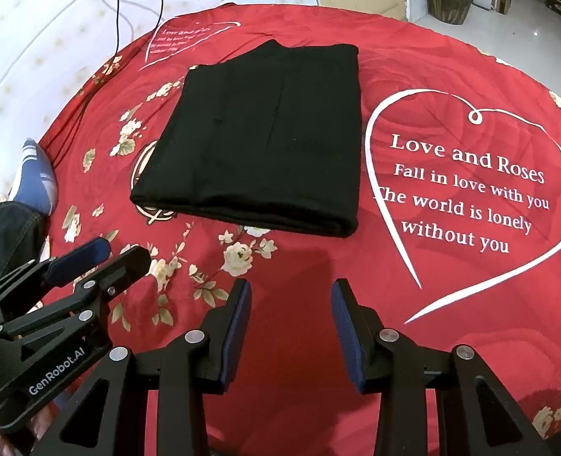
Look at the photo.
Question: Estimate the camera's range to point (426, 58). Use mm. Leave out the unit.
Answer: 229

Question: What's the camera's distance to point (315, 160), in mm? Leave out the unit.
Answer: 178

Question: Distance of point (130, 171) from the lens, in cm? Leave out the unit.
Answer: 28.8

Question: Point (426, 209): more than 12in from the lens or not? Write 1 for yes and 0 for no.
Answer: 0

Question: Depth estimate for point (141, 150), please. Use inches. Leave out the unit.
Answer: 11.7

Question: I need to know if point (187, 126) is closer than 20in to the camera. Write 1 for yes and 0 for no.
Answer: 1

